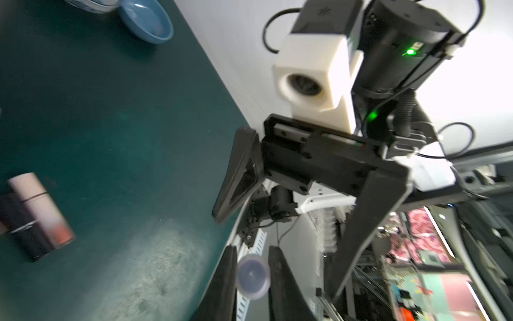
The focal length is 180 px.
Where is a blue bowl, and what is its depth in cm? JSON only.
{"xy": [145, 17], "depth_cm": 41.3}
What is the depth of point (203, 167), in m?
0.451
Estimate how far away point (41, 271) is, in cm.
20.6
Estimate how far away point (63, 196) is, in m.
0.238
